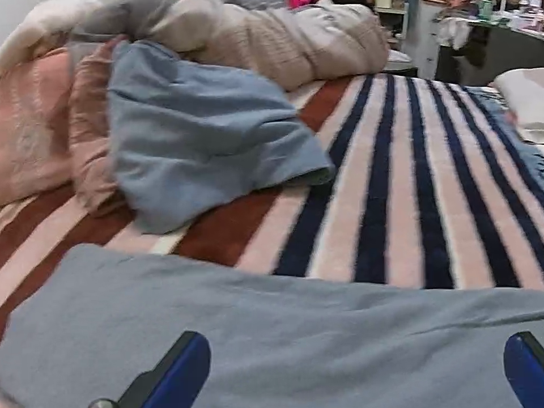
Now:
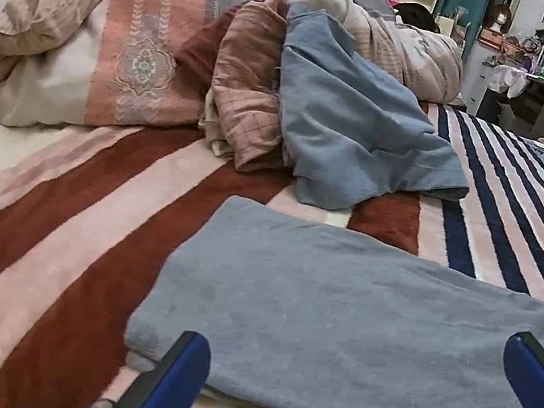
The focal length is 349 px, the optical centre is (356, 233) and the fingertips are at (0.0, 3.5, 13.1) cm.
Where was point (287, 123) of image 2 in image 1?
[112, 165]
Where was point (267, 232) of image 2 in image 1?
[91, 274]
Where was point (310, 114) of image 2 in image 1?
[128, 150]
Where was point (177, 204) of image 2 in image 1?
[42, 262]
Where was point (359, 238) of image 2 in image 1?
[168, 260]
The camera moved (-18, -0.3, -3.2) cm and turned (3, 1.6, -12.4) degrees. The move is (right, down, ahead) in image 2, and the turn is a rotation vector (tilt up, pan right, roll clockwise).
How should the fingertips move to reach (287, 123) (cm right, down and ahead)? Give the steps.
Same point in image 1: (112, 165)
Lens distortion: too large to triangulate
Depth by eye ≈ 33.0 cm
Right of the camera ≈ -6.9 cm
Down from the camera ≈ -10.9 cm
Offset = (right, down, depth) − fingertips = (-6.9, -10.9, 33.0) − (0.0, 3.5, 13.1) = (-6.9, -14.4, 19.9) cm
Would the fingertips close on that exact spot? no
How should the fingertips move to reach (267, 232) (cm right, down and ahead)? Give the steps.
Same point in image 1: (91, 274)
Lens distortion: too large to triangulate
Depth by eye ≈ 27.0 cm
Right of the camera ≈ -7.1 cm
Down from the camera ≈ -0.1 cm
Offset = (right, down, depth) − fingertips = (-7.1, -0.1, 27.0) − (0.0, 3.5, 13.1) = (-7.1, -3.6, 13.9) cm
Would the fingertips close on that exact spot? no
